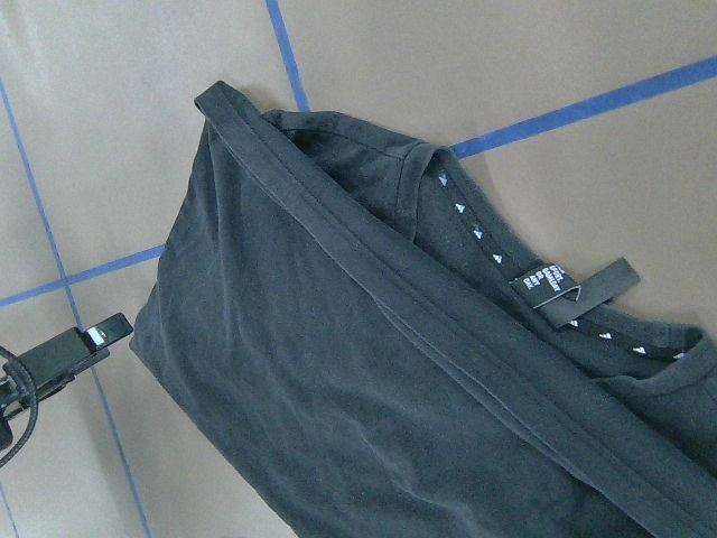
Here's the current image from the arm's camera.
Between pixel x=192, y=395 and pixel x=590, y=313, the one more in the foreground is pixel x=590, y=313.
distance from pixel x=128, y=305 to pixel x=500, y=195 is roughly 41.3 centimetres
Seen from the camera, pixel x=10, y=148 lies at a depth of 60.4 centimetres.
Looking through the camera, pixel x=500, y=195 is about 32.4 centimetres away.
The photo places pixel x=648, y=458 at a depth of 29.9 centimetres.
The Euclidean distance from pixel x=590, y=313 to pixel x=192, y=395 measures 38.9 centimetres.
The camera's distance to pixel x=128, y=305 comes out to 55.1 centimetres.
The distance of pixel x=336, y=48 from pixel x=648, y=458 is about 32.6 centimetres.
